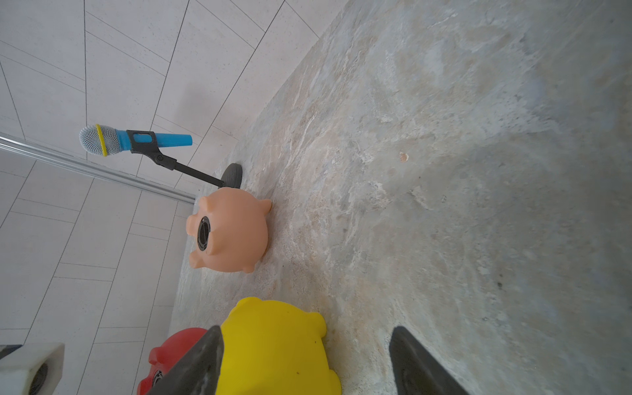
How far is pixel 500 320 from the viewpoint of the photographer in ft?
0.42

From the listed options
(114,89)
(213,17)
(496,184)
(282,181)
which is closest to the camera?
(496,184)

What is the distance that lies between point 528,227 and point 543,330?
0.170ft

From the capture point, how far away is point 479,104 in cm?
16.8

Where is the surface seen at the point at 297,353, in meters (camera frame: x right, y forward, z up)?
(-0.006, 0.172, -0.104)

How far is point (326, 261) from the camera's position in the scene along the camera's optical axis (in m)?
0.25

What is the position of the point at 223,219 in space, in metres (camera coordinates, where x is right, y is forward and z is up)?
(-0.108, 0.289, -0.012)

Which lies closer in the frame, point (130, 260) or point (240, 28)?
point (240, 28)

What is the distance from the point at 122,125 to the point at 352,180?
0.69m

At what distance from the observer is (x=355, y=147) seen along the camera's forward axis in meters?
0.26

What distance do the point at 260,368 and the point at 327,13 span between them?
477 millimetres

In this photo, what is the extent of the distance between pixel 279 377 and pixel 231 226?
179mm

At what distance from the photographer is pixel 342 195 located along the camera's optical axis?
0.837 ft

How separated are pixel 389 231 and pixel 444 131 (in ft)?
0.30

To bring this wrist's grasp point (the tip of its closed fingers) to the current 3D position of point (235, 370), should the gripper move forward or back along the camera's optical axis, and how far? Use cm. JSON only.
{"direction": "forward", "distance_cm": 5.7}

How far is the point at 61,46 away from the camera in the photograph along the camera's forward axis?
443 millimetres

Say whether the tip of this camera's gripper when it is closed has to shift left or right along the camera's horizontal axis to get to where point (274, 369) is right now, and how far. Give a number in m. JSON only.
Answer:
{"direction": "left", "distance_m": 0.023}

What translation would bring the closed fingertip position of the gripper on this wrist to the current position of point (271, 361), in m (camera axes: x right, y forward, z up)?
(-0.025, 0.063, -0.051)

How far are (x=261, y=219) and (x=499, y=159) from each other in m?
0.27

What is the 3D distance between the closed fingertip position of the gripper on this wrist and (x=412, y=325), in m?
0.11

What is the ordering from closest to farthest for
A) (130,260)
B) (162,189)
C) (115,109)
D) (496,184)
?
(496,184) → (115,109) → (130,260) → (162,189)

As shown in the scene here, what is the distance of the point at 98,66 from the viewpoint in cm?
47.6

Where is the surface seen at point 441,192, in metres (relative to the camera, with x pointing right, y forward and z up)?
(0.106, 0.173, 0.012)

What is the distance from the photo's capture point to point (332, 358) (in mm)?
209

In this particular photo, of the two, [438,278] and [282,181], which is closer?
[438,278]

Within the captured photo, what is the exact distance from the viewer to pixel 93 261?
70.1 centimetres

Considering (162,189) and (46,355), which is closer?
(46,355)
